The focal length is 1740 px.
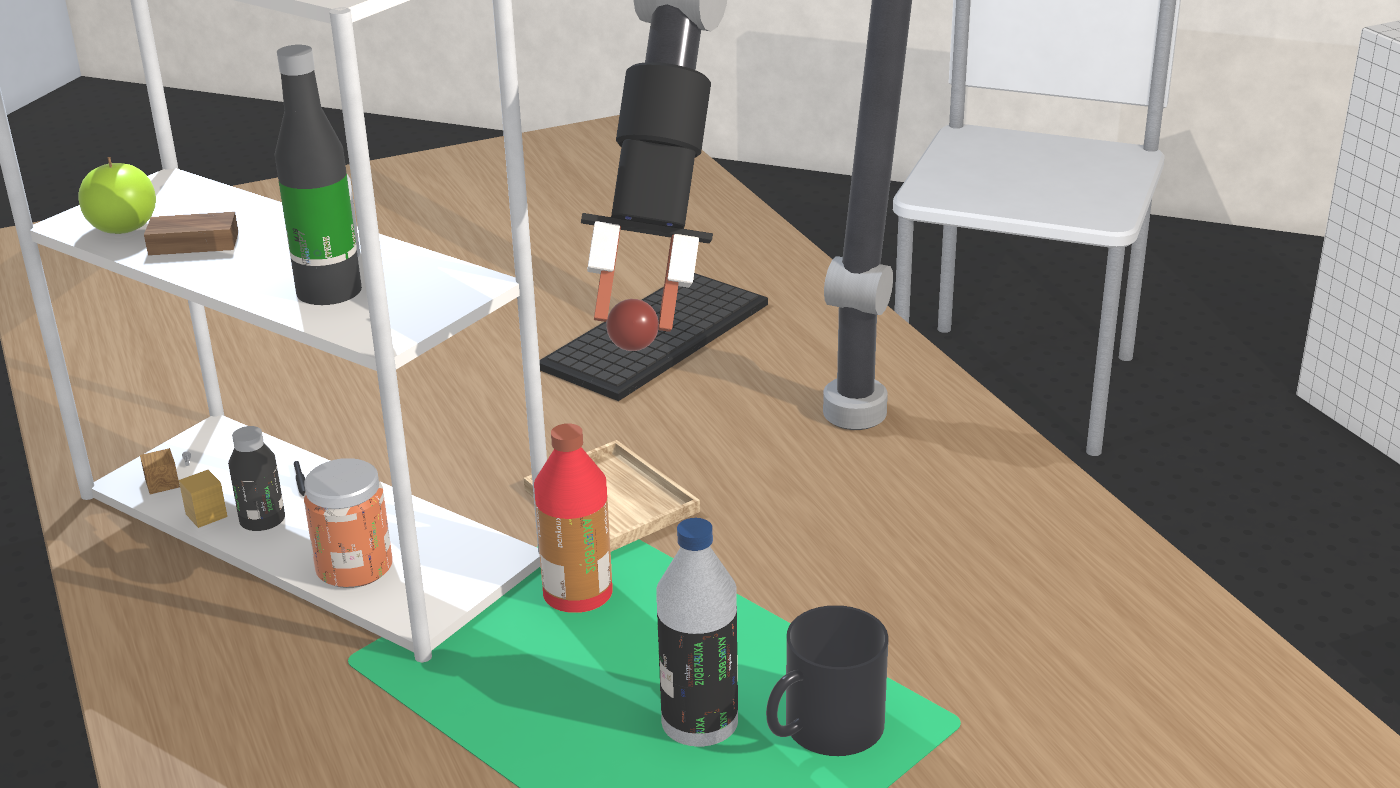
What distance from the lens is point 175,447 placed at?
196.5 cm

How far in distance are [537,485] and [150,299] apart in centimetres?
89.3

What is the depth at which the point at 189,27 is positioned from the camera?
4.911m

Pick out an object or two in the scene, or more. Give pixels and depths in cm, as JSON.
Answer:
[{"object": "block", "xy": [203, 498], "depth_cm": 181.6}, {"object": "bottle", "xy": [697, 641], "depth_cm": 148.1}]

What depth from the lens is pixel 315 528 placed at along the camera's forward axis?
169.8 centimetres

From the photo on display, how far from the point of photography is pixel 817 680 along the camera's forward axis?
1.489m

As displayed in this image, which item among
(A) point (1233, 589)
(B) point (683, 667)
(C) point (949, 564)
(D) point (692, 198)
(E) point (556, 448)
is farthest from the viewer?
(A) point (1233, 589)

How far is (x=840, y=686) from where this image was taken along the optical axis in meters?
1.486

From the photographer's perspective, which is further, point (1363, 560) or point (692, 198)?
point (1363, 560)

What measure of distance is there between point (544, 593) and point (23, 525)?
176.2cm

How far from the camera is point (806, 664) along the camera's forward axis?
148.8 centimetres

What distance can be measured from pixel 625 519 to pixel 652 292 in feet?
1.741

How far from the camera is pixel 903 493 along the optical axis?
1880 millimetres

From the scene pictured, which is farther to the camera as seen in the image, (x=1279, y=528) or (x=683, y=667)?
(x=1279, y=528)

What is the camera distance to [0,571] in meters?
3.009

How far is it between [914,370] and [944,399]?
75 millimetres

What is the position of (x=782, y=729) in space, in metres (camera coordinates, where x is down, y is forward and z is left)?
(0.291, 1.509, -0.072)

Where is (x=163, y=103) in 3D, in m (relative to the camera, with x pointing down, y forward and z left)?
(-0.306, 1.830, 0.564)
